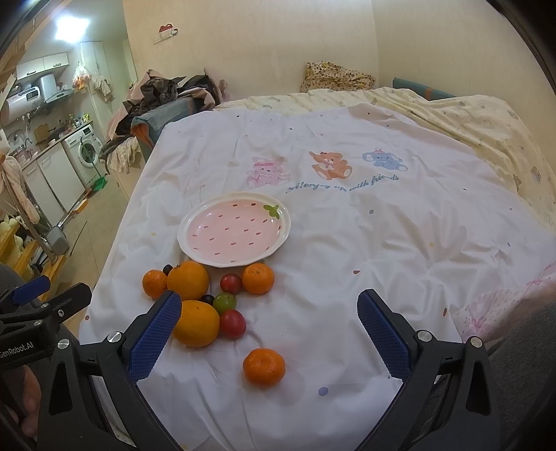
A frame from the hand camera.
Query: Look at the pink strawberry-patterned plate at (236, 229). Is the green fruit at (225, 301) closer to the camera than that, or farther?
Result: Closer.
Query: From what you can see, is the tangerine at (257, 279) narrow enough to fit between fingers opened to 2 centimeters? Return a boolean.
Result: False
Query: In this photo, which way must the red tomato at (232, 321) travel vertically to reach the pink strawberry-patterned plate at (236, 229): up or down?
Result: Up.
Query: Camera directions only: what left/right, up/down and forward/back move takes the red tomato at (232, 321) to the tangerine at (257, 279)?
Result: 2.8 centimeters right, 4.3 centimeters up, 4.5 centimeters forward.
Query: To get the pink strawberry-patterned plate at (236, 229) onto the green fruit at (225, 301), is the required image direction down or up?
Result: Down.
